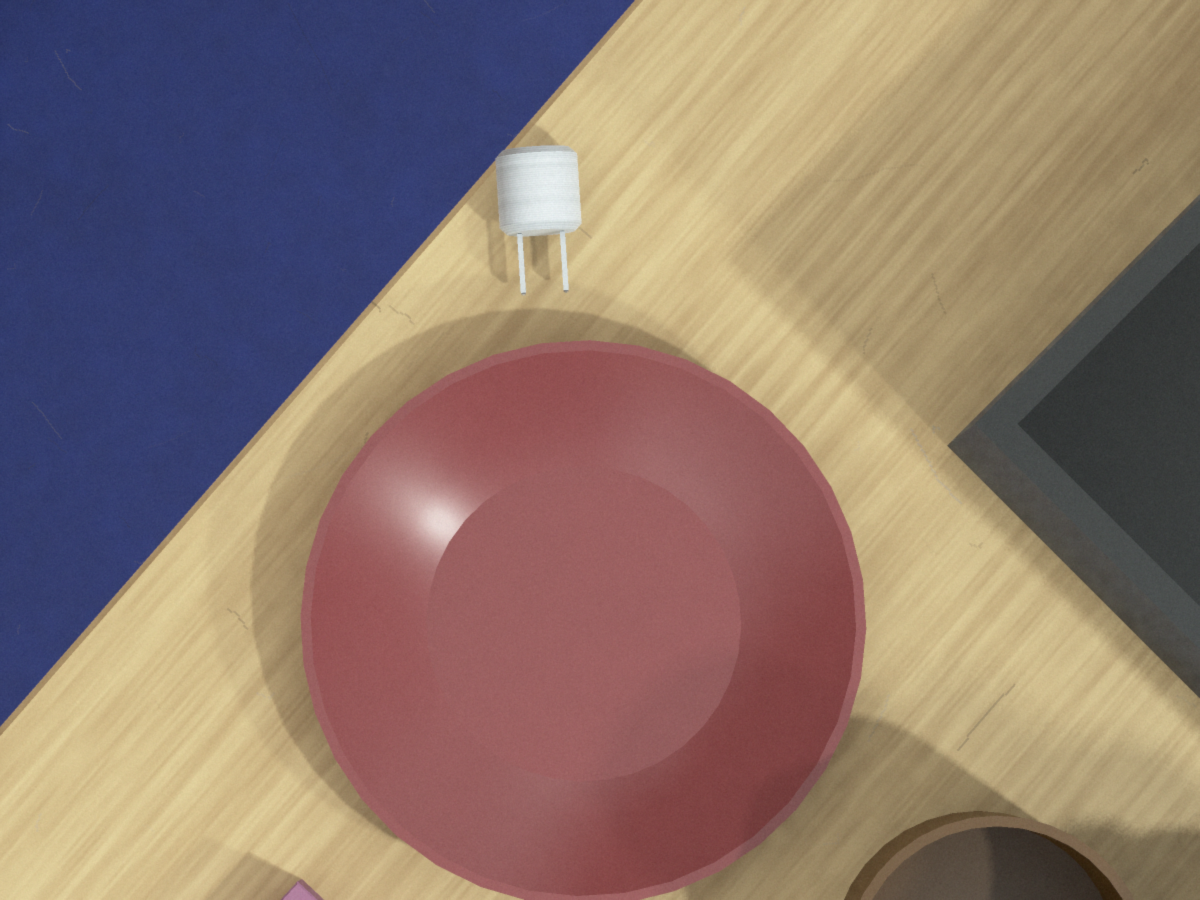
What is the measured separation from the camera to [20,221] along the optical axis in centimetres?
247.4

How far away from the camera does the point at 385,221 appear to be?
247.4 cm

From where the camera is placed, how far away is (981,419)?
1.49m

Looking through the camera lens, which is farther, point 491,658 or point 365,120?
point 365,120

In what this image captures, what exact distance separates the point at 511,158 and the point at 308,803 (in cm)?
20.1

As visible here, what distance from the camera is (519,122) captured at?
8.123ft

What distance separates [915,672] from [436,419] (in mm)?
162

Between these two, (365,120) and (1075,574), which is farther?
(365,120)

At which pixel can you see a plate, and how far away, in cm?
(583, 622), 160.3 cm

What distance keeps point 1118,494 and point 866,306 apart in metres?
0.09

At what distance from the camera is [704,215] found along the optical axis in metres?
1.61

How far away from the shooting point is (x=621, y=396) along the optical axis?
62.77 inches

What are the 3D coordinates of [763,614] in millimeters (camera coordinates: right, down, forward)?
(49, 49, 1600)

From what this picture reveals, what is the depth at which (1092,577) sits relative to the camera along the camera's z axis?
157.3 centimetres

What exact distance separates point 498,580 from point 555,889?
95 mm

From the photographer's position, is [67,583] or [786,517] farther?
[67,583]

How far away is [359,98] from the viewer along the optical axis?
2.48 m

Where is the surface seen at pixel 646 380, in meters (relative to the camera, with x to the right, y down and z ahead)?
(0.014, -0.021, 1.590)
